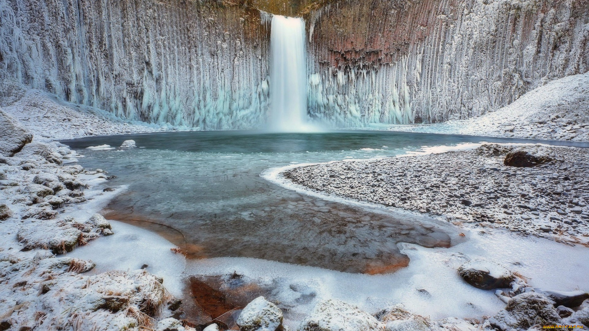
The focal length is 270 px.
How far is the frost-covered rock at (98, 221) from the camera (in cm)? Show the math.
Edge pixels: (88, 219), (111, 228)
Real size ~ 32.7 cm
Size in pixels = sqrt((111 - 88)**2 + (228 - 219)**2) = 25 px
Distance = focal length * real size / size in pixels = 270 * 32.7 / 25 = 353.2 cm
